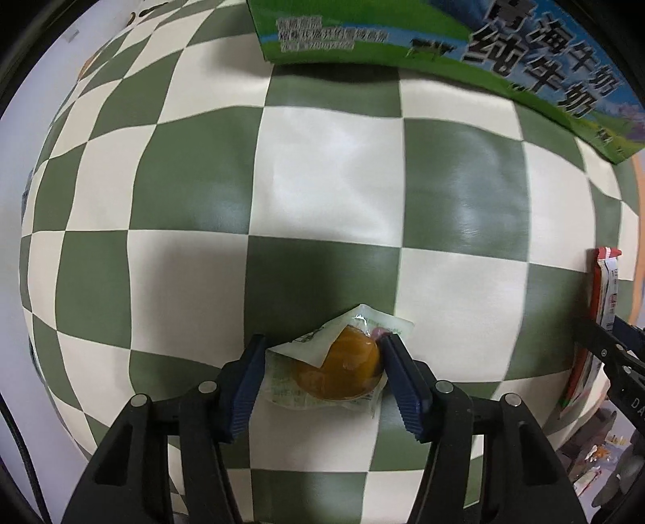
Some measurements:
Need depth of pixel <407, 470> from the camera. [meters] about 0.108 m
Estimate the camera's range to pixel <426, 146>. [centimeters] about 10.5 cm
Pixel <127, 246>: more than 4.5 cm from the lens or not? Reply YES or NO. YES
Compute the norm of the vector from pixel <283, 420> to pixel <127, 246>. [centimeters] about 12.8 cm
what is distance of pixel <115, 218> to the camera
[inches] about 4.1 in
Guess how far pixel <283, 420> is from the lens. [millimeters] about 112 mm
